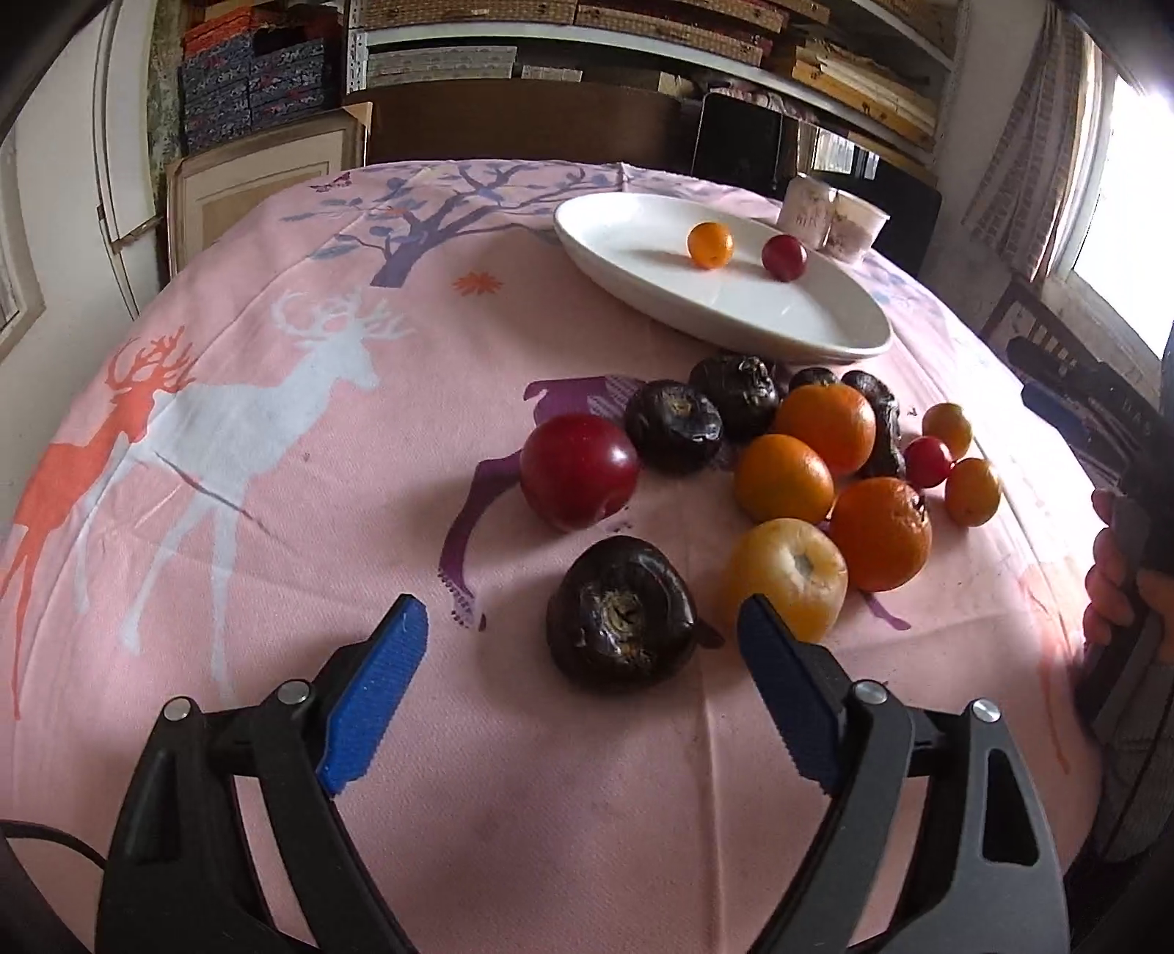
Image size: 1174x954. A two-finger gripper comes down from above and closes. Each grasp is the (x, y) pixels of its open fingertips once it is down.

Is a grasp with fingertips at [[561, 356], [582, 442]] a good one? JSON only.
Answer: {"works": false, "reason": "misses"}

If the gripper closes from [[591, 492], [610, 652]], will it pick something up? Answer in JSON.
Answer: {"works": false, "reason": "finger_hits_object"}

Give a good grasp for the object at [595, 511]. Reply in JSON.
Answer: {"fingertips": [[488, 500], [657, 484]]}

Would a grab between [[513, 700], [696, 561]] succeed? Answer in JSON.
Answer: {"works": true}

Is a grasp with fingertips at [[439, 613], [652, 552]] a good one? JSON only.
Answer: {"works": false, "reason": "slips"}

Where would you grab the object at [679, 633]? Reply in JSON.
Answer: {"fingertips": [[523, 580], [718, 675]]}

